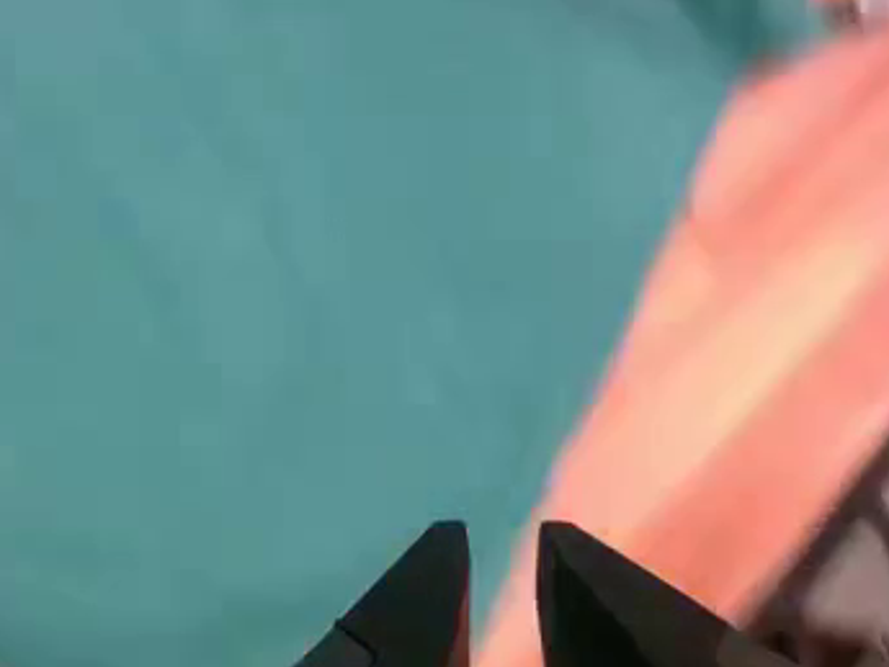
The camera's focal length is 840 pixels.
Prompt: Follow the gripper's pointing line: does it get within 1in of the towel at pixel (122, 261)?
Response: No

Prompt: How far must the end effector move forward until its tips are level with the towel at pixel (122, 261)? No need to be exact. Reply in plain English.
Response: Counting only the direction the gripper points, the towel at pixel (122, 261) is ahead of the jaw tips by 4in.

